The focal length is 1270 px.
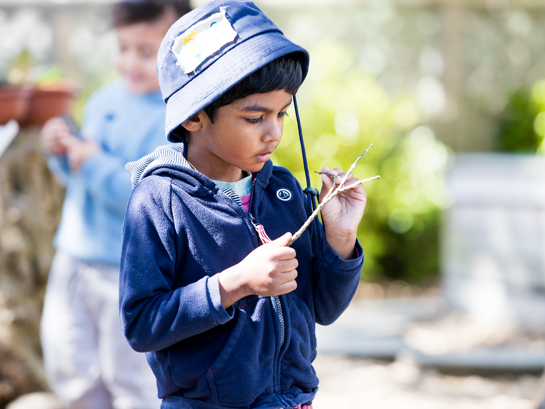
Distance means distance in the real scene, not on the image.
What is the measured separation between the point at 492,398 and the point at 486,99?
7.02 meters

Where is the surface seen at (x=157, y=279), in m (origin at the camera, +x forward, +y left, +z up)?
(2.34, 0.21, -0.14)

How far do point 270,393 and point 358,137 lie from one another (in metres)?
8.89

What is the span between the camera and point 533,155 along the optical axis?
1244 cm

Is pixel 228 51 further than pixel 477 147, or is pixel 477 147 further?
pixel 477 147

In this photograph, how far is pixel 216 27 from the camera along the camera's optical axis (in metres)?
2.40

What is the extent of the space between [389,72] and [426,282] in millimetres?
2291

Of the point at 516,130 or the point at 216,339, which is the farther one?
the point at 516,130

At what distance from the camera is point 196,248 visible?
7.94 ft

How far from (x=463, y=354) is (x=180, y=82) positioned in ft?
19.5

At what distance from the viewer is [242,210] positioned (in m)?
2.51

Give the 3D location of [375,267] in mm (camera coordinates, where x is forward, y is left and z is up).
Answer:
(12390, -1009, -613)

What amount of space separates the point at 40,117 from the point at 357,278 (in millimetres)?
4209

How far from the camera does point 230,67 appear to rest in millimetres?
2335

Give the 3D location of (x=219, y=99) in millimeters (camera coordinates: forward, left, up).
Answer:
(2431, 102, 202)

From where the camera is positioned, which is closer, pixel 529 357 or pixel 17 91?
pixel 17 91

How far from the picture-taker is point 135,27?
4465 mm

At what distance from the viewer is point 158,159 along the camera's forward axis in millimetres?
2592

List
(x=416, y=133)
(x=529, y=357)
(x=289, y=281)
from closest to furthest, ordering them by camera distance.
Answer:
(x=289, y=281) < (x=529, y=357) < (x=416, y=133)

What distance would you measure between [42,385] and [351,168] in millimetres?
4237

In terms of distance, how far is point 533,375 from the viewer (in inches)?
304

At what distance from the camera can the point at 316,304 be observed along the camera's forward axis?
272 centimetres

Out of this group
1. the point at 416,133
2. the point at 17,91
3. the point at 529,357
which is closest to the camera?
the point at 17,91
